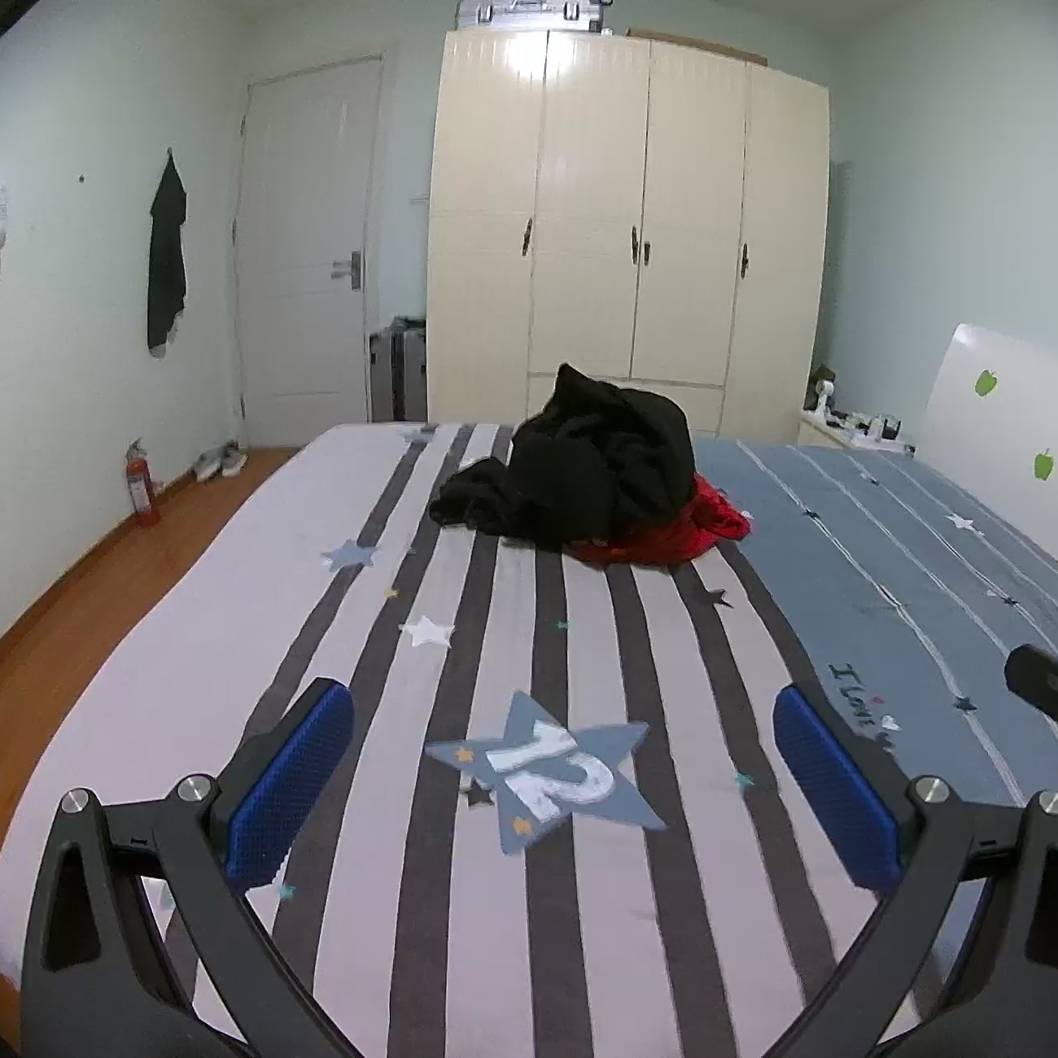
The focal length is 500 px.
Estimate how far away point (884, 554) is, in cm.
89.2
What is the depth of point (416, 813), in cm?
39.5
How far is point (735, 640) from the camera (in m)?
0.663
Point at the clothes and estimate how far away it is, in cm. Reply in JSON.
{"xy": [579, 489], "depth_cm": 76.5}
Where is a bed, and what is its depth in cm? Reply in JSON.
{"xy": [498, 937], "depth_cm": 29.7}
